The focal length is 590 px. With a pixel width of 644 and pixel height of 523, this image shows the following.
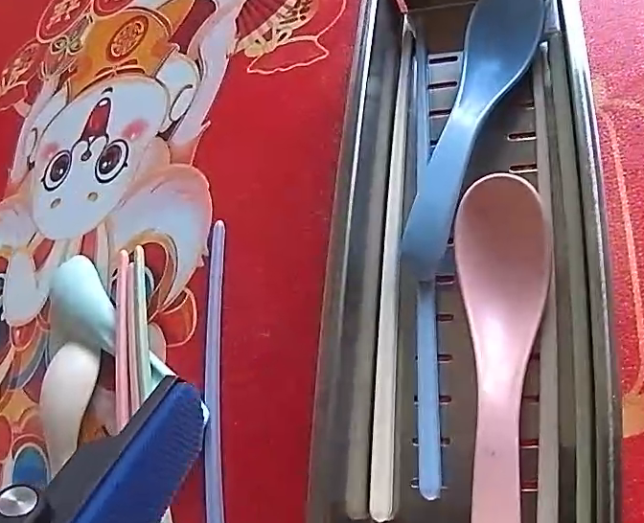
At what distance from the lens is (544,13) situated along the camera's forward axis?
238 millimetres

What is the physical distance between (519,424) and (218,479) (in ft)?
0.418

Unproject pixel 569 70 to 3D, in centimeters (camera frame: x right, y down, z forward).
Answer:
(9.2, -7.2, 19.9)

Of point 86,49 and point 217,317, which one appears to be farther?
point 86,49

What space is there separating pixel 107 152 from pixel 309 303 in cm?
18.2

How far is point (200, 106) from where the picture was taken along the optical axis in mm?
330

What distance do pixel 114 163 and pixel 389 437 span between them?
0.772 feet

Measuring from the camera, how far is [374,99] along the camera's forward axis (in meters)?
0.241

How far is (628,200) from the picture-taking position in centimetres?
21.2

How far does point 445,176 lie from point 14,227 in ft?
0.978

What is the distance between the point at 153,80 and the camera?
1.176ft

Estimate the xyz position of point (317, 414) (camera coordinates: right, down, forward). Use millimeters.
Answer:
(-3, 50, 191)

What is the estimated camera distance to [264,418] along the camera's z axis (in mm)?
244

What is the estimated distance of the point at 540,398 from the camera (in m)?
0.195

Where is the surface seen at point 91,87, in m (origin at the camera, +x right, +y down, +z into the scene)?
(-0.169, -0.118, 0.387)

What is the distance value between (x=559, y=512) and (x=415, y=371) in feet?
0.253

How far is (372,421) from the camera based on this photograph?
0.694ft

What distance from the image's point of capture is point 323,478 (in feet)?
0.600

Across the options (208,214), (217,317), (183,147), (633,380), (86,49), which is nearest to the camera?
(633,380)

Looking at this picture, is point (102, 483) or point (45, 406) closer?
point (102, 483)

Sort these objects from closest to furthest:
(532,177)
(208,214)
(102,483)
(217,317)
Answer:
(102,483), (532,177), (217,317), (208,214)

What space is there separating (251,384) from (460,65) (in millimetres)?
177
